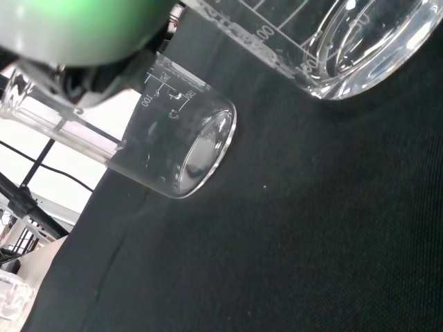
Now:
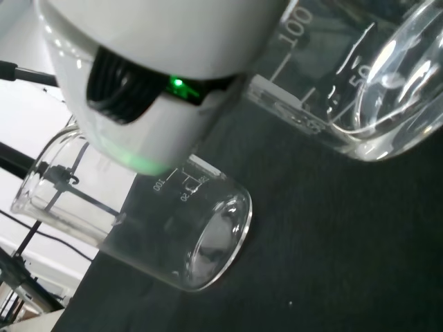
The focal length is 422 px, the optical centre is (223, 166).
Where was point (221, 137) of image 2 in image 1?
[213, 61]
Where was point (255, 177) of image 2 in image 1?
[241, 93]
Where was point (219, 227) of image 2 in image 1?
[205, 139]
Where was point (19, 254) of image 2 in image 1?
[25, 185]
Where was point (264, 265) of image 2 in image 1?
[242, 167]
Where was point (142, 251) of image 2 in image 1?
[132, 159]
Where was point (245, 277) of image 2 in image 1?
[226, 180]
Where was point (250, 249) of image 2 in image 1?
[231, 156]
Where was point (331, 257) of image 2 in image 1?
[299, 151]
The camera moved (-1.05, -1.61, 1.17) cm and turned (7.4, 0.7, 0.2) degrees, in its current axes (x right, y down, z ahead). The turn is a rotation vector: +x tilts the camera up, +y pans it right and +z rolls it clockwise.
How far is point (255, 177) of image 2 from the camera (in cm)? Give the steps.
Match in image 1: (241, 93)
Lens distortion: small
Corrected for the turn = (241, 93) rotated by (-7.4, -0.7, -0.2) degrees = (235, 148)
Shift in y = 148 - 177 = -29 px
Pixels from centre = 148 - 166 = -18 px
Depth = (focal length * move down - pixels from centre * move ahead) / shift = (422 * (-1.61) - (-18) * 1.17) / (-29) = (-679.42 - (-21.06)) / (-29) = -658.36 / (-29) = 22.7 cm
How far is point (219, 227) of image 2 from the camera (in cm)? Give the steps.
Match in image 1: (205, 139)
Lens distortion: small
Corrected for the turn = (205, 139) rotated by (-7.4, -0.7, -0.2) degrees = (200, 194)
Shift in y = 194 - 227 = -33 px
Pixels from centre = 194 - 166 = 28 px
Depth = (focal length * move down - pixels from centre * move ahead) / shift = (422 * (-1.61) - 28 * 1.17) / (-33) = (-679.42 - 32.76) / (-33) = -712.18 / (-33) = 21.6 cm
